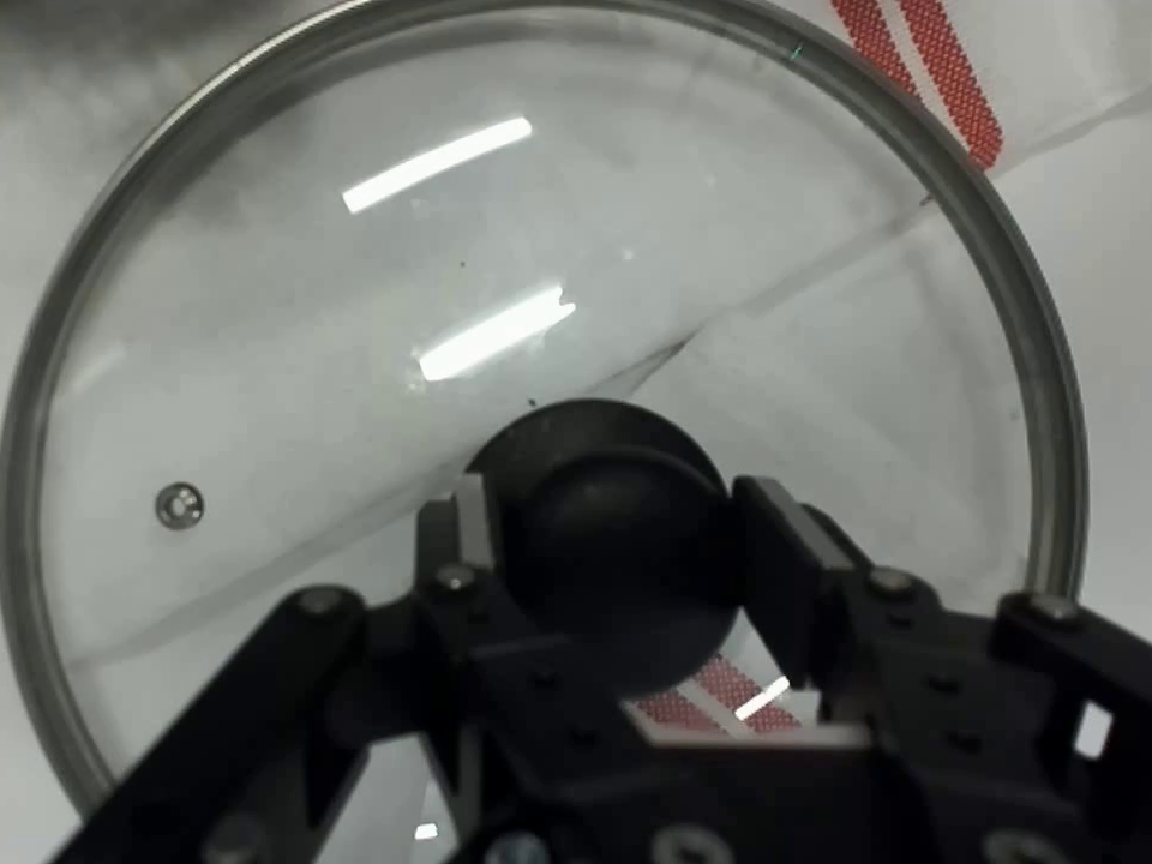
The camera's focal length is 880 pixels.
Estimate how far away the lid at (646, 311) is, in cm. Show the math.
Real size ≈ 23.9 cm
Endpoints: (3, 451), (1015, 231)
Apparent size = √((1015 - 3)² + (451 - 231)²) = 1036 px
Distance from the camera = focal length × real size / apparent size = 880 × 23.9 / 1036 = 20.3 cm
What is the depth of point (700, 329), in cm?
23.2
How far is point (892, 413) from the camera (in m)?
0.24
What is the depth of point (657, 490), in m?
0.16
